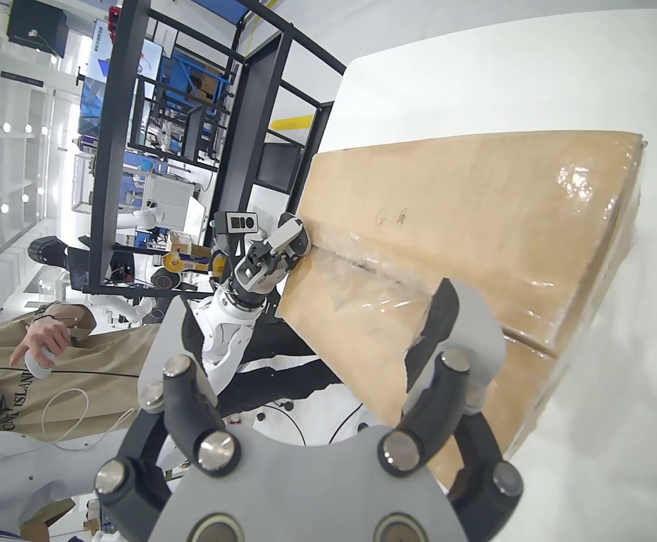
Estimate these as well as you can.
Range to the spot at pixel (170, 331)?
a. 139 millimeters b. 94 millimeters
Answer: b
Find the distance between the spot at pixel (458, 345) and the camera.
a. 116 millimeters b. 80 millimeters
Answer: b
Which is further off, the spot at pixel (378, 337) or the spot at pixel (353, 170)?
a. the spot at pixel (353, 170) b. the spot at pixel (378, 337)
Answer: a
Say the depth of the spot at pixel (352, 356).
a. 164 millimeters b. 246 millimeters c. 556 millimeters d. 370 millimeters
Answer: b
